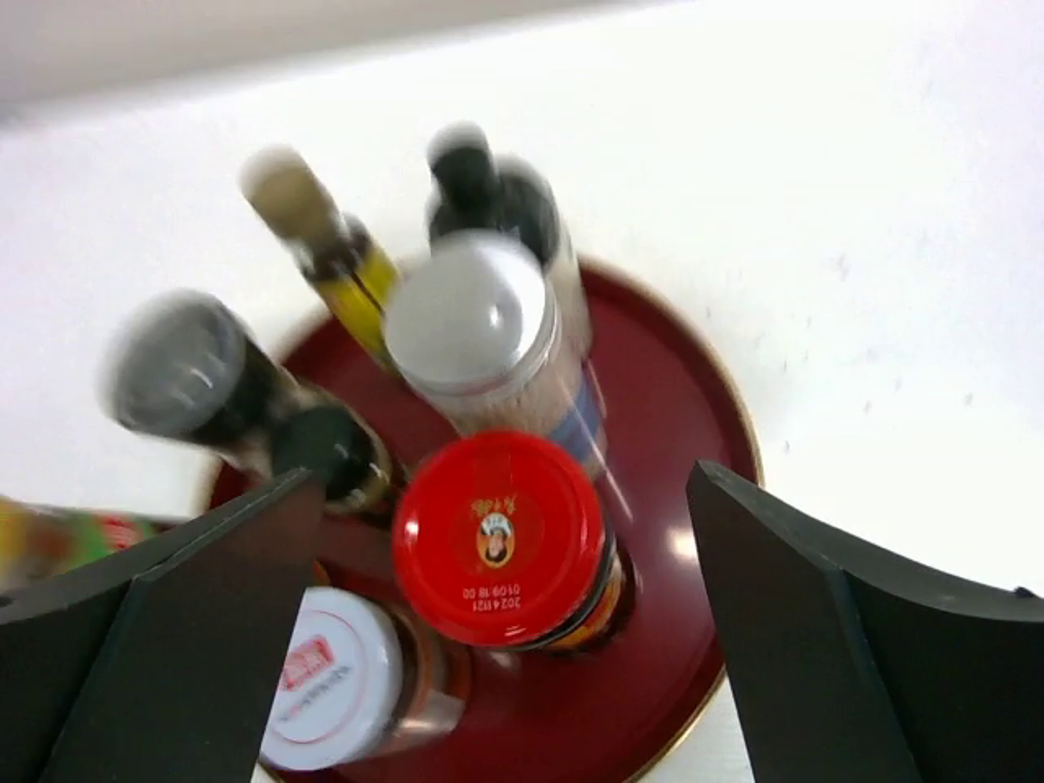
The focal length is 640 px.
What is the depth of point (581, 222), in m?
0.410
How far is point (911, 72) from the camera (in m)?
0.394
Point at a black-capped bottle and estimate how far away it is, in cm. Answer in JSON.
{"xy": [498, 194], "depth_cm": 26.5}
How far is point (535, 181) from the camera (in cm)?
28.1
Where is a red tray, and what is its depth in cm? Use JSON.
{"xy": [596, 716], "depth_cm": 29.0}
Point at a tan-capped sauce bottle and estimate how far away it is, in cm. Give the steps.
Location: (343, 261)
Opposite edges: (305, 275), (364, 229)
Apparent size = sqrt((364 - 305)^2 + (275 - 229)^2) = 75 px
Physical size ≈ 3.4 cm
Distance from the camera = focal length * physical size / apparent size = 640 * 3.4 / 75 = 29.0 cm
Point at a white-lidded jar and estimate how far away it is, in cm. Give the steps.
Location: (473, 322)
Opposite edges: (423, 396), (562, 339)
Apparent size = sqrt((562 - 423)^2 + (396 - 339)^2) = 150 px
Physical size ≈ 5.1 cm
Distance from the camera = focal length * physical size / apparent size = 640 * 5.1 / 150 = 21.8 cm
